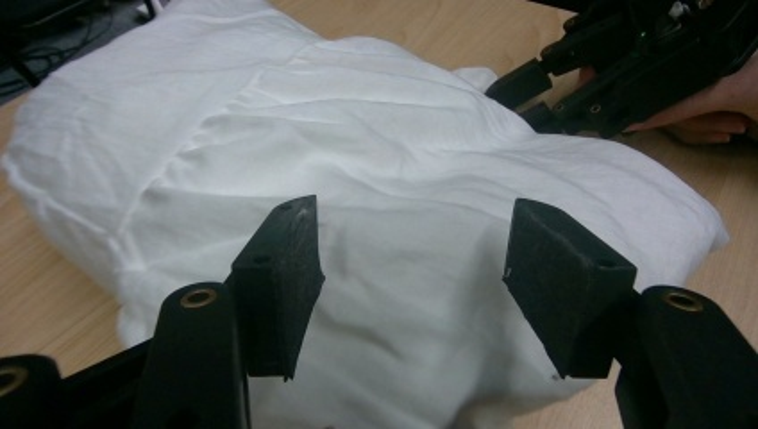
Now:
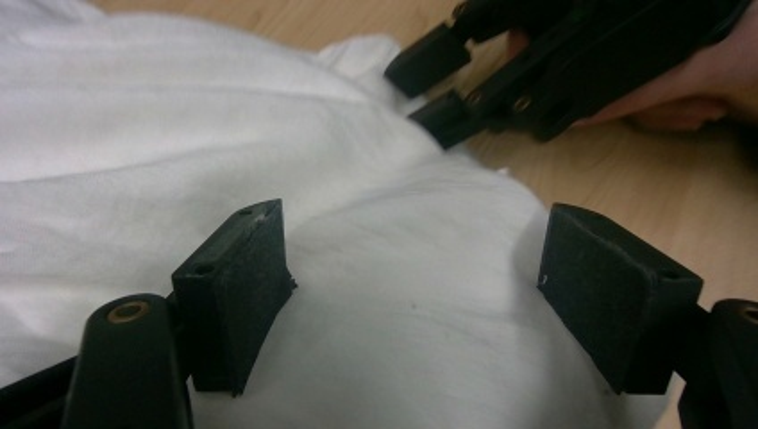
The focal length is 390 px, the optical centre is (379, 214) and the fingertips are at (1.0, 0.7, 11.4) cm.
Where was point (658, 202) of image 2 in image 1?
[701, 197]
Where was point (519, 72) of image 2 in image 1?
[593, 89]
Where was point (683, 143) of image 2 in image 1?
[719, 157]
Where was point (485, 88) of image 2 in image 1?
[566, 101]
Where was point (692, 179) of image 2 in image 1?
[725, 182]
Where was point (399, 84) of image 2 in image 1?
[500, 99]
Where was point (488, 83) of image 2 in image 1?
[568, 97]
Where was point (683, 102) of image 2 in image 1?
[715, 119]
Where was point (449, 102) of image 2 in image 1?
[541, 109]
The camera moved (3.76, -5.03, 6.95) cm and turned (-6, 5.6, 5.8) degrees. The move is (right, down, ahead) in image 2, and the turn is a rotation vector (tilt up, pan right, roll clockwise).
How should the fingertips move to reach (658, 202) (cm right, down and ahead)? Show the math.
Match in image 1: (701, 197)
Lens distortion: small
Corrected for the turn = (701, 197) rotated by (6, -5.6, -5.8) degrees = (640, 130)
Parallax in y = 130 - 202 = -72 px
Pixels from centre = 130 - 214 = -84 px
Depth = (focal length * move down - pixels from centre * move ahead) / parallax = (390 * (-5.03) - (-84) * 6.95) / (-72) = (-1961.7 - (-583.8)) / (-72) = -1377.9 / (-72) = 19.1 cm
Right of the camera ~ 13.8 cm
Down from the camera ~ -0.6 cm
From the fingertips = (right, down, depth) - fingertips = (13.8, -0.6, 19.1) - (1.0, 0.7, 11.4) = (12.8, -1.3, 7.7) cm
Between the fingers? no
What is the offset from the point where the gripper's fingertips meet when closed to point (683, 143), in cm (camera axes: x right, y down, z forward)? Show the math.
Match in image 1: (719, 157)
Lens distortion: small
Corrected for the turn = (719, 157) rotated by (6, -5.6, -5.8) degrees = (655, 90)
Parallax in y = 90 - 143 = -53 px
Pixels from centre = 90 - 214 = -124 px
Depth = (focal length * move down - pixels from centre * move ahead) / parallax = (390 * (-5.03) - (-124) * 6.95) / (-53) = (-1961.7 - (-861.8)) / (-53) = -1099.9 / (-53) = 20.8 cm
Right of the camera ~ 16.5 cm
Down from the camera ~ -3.8 cm
From the fingertips = (right, down, depth) - fingertips = (16.5, -3.8, 20.8) - (1.0, 0.7, 11.4) = (15.5, -4.5, 9.4) cm
Between the fingers? no
